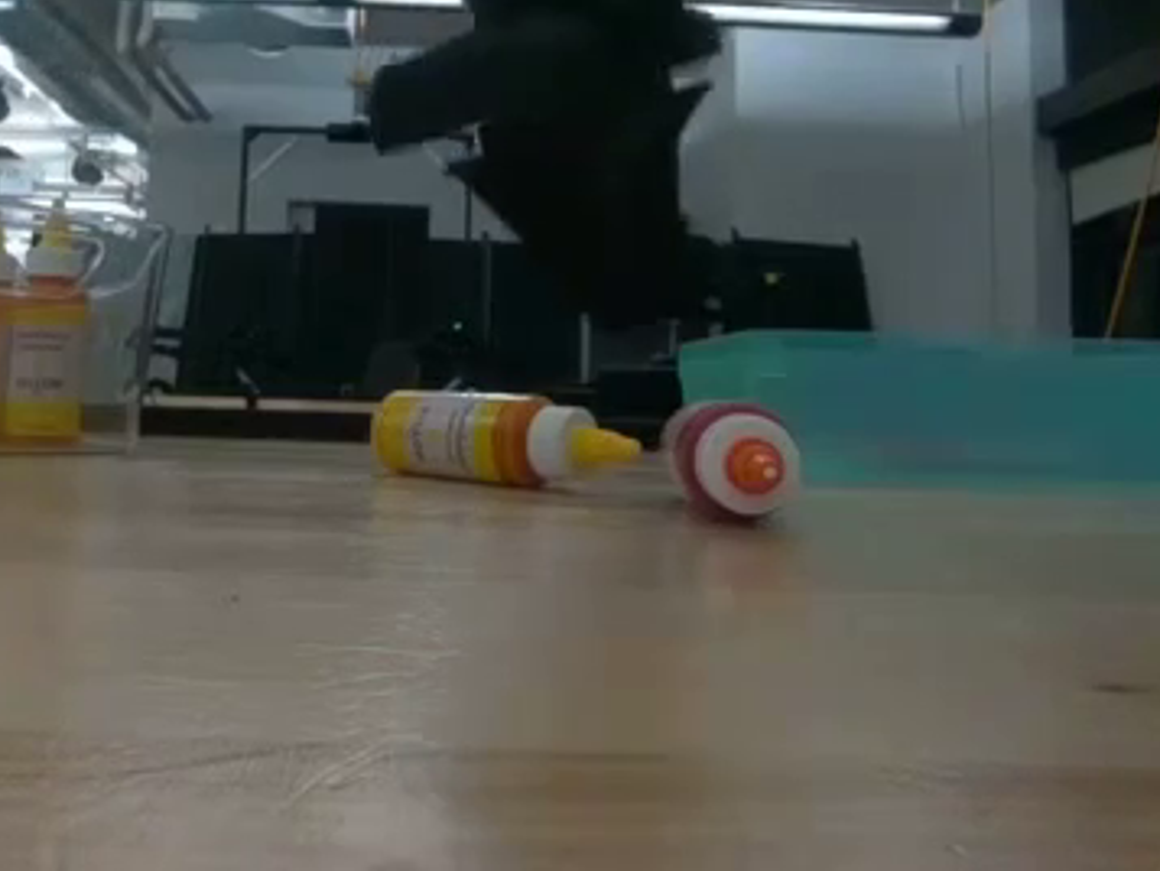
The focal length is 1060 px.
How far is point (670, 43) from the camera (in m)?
0.408
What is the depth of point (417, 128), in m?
0.263
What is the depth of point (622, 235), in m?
0.311
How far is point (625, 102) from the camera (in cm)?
36.5
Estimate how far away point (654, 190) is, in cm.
36.1
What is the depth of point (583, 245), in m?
0.317
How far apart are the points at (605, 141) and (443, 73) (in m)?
0.061
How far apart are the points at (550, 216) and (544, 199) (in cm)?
0.5
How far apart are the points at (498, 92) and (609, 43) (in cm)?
3.8
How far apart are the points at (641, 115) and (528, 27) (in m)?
0.060
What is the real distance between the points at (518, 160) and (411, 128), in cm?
5.8
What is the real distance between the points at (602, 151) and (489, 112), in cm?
5.6
